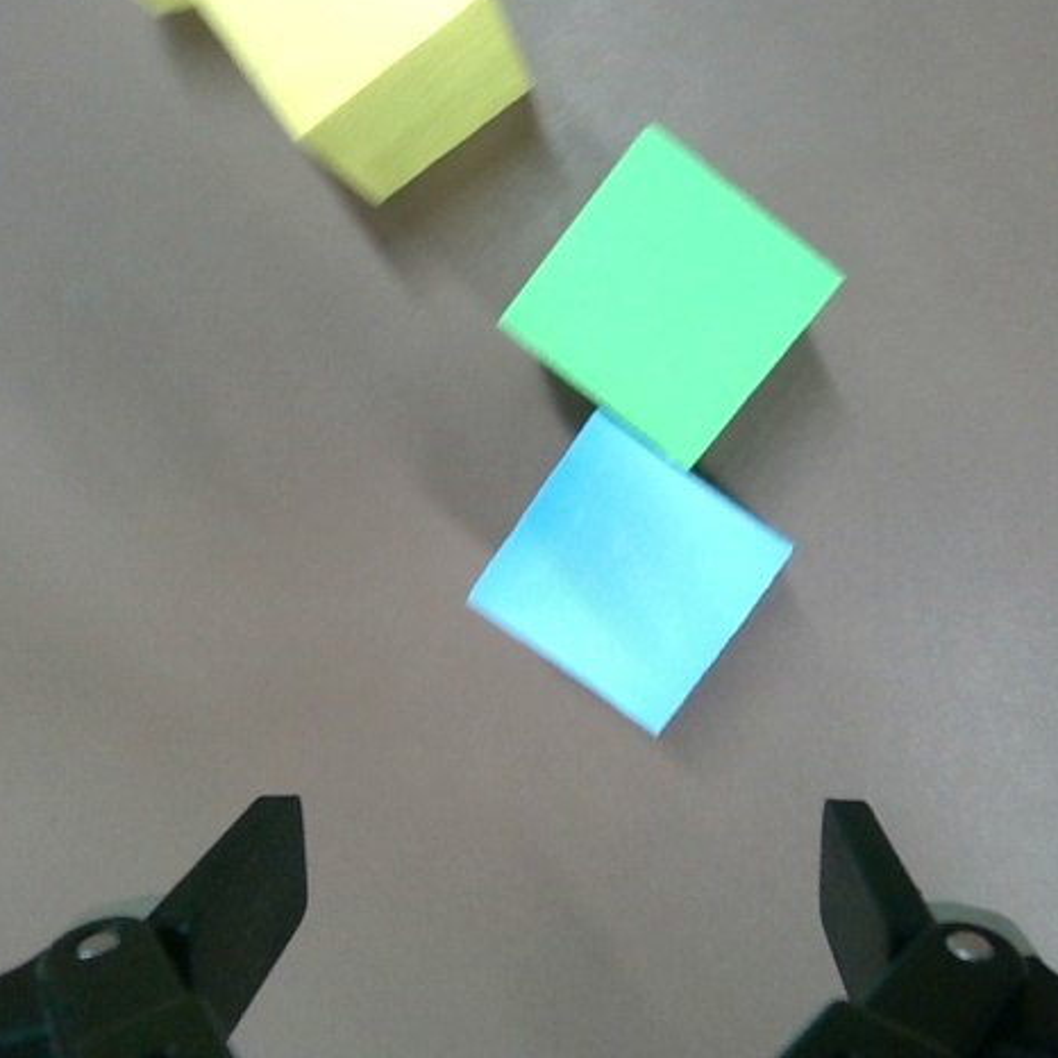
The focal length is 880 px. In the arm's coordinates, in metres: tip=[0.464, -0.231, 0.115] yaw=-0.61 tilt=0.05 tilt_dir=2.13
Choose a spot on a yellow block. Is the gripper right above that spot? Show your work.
Yellow block: at (380, 64)
Going straight down, the gripper lands at: (606, 688)
Offset right in the image ≈ -0.049 m
Offset up in the image ≈ 0.171 m
Image right, in the arm's axes = (cos(yaw), sin(yaw)) = (cos(-0.61), sin(-0.61)) = (0.820, -0.573)
Image up, in the arm's axes = (-sin(yaw), cos(yaw)) = (0.573, 0.820)
Move = offset right × image right + offset up × image up = -0.049 × (0.820, -0.573) + 0.171 × (0.573, 0.820) = (0.058, 0.168) m
Goal = tip + move = (0.464, -0.231) + (0.058, 0.168) = (0.522, -0.063) m
Length of the move = √(0.058² + 0.168²) = 0.178 m
Lined up (within 0.02 m)? 0.178 ≥ 0.02, so no
